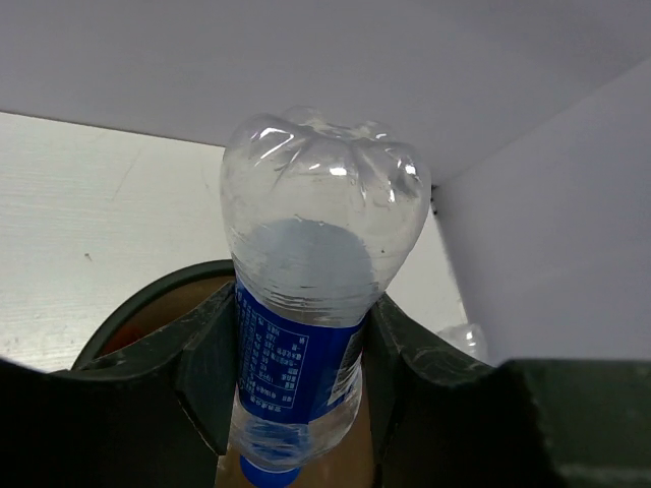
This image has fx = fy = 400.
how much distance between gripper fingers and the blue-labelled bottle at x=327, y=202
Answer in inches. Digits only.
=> 1.9
